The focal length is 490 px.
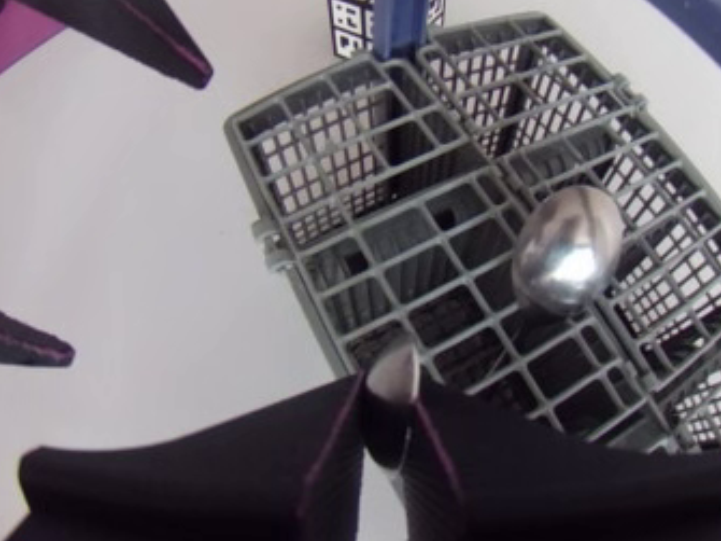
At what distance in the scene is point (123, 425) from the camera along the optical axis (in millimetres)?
241

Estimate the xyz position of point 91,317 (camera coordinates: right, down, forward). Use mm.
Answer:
(-166, 30, 269)

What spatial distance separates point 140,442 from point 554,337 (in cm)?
21.9

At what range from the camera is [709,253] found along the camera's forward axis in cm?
13.6

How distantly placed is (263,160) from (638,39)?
369 millimetres

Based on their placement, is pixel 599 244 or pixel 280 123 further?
pixel 280 123

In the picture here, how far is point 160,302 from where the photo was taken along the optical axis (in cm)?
27.0

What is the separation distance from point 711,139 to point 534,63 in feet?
0.772

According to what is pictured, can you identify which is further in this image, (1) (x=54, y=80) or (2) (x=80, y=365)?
(1) (x=54, y=80)

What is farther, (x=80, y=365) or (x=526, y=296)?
(x=80, y=365)

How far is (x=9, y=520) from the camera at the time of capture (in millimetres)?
217

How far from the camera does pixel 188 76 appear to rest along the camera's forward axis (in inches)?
3.79

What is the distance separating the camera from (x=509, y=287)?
135 millimetres

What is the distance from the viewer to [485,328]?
0.132 meters

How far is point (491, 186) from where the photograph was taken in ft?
0.487

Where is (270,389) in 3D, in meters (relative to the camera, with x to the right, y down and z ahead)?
(-0.047, 0.061, 0.247)

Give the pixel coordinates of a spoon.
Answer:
(392, 371)

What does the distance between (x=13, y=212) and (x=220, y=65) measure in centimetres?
20.0
